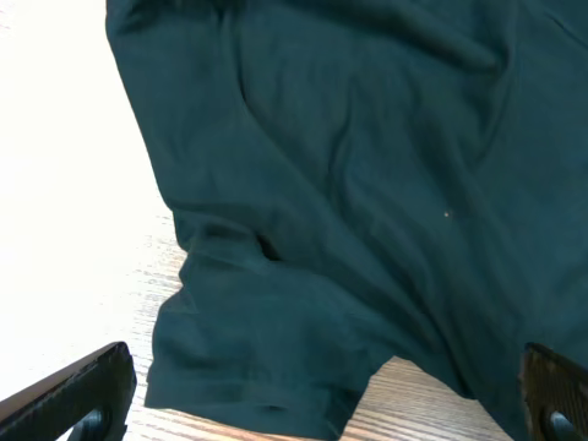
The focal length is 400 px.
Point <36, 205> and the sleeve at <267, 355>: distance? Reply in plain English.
It comes to 7.3in.
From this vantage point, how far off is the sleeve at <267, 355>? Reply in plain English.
Depth: 11.3in.
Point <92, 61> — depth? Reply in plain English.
I'd estimate 11.0in.
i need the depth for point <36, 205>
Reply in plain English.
Around 10.8in.
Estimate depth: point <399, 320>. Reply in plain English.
That's 11.6in.
